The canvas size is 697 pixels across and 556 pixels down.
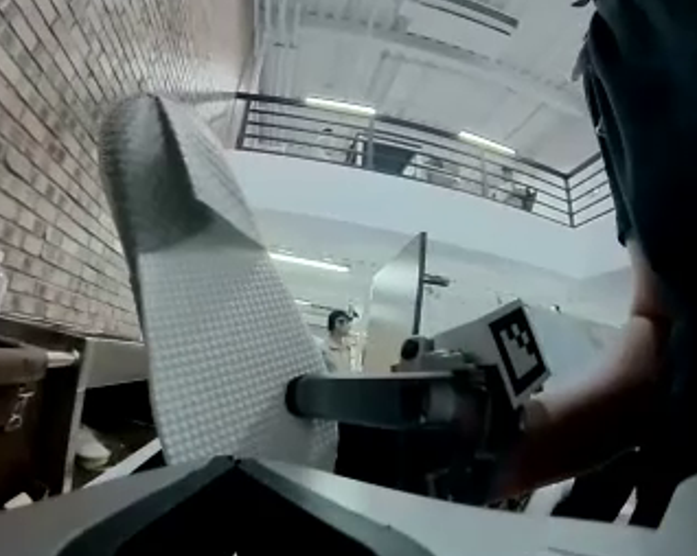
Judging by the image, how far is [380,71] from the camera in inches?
188.93

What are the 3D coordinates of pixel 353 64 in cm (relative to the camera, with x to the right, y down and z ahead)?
(24.5, -316.0, 466.7)

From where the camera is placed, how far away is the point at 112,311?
1280 mm

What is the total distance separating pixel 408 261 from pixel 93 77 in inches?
65.89

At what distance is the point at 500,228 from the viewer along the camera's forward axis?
3705mm

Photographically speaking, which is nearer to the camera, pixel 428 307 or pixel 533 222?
pixel 428 307

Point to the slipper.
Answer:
(211, 318)

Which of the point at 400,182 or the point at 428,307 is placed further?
the point at 400,182

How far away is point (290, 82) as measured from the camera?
4.614m

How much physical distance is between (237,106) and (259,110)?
0.822 ft

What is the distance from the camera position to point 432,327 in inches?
101.62

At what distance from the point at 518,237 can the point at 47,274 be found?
412.6cm

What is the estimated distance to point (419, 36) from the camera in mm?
4456

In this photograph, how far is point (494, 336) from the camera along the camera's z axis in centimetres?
22.5

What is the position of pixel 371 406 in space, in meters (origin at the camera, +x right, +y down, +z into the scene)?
(0.015, 0.071, 0.183)

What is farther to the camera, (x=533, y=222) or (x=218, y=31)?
(x=533, y=222)

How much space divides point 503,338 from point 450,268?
3.900 m

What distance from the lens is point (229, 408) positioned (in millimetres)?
146
